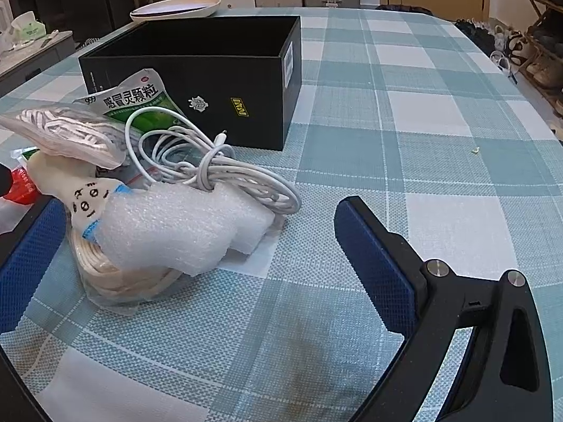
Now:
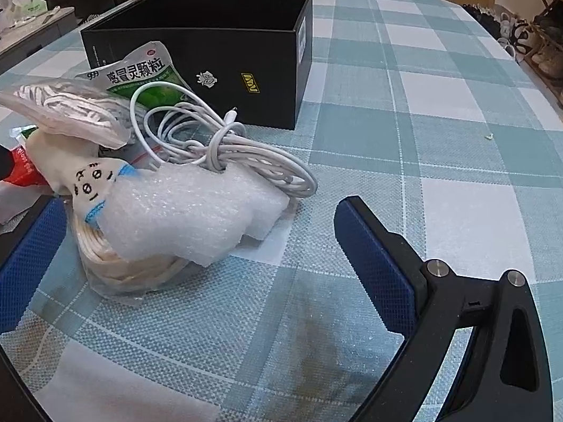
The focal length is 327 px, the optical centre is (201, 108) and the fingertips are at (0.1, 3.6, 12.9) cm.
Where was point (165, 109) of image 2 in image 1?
[159, 133]
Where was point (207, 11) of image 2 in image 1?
[197, 39]
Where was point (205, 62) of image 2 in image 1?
[196, 88]
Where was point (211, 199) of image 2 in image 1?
[198, 215]
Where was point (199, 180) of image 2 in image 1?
[189, 198]
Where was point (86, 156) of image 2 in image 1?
[84, 176]
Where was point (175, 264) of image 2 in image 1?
[168, 276]
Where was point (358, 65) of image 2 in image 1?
[348, 86]
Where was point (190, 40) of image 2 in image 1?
[182, 67]
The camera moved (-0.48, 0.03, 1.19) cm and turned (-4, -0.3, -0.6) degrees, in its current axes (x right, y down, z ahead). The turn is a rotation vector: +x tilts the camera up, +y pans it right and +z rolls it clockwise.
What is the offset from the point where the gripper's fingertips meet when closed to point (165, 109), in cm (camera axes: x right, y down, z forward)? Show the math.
Same point in image 1: (159, 133)
Lens distortion: small
With the camera's turn undone = (159, 133) rotated by (4, 0.3, 0.6) degrees = (161, 110)
Shift in x = 161 − 165 = -4 px, too small to triangulate
Depth by eye ≈ 22.7 cm
Right of the camera = (x − centre x) × depth ÷ focal length = (165 − 201) × 22.7 ÷ 327 = -2.5 cm
Down from the camera = (y − centre y) × depth ÷ focal length = (109 − 108) × 22.7 ÷ 327 = 0.1 cm
From the fingertips = (right, down, depth) − fingertips = (-2.5, 0.1, 22.7) − (0.1, 3.6, 12.9) = (-2.6, -3.5, 9.8) cm
If I closed now, would that point be between the fingertips? no
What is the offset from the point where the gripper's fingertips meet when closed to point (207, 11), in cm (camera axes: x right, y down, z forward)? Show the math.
Same point in image 1: (197, 39)
Lens distortion: small
With the camera's turn undone = (197, 39) rotated by (4, 0.3, 0.6) degrees = (200, 15)
Shift in x = 200 − 207 = -7 px, too small to triangulate
Depth by eye ≈ 33.0 cm
Right of the camera ≈ 0.6 cm
Down from the camera ≈ -10.1 cm
From the fingertips = (right, down, depth) − fingertips = (0.6, -10.1, 33.0) − (0.1, 3.6, 12.9) = (0.5, -13.7, 20.1) cm
If I closed now, would that point be between the fingertips? no
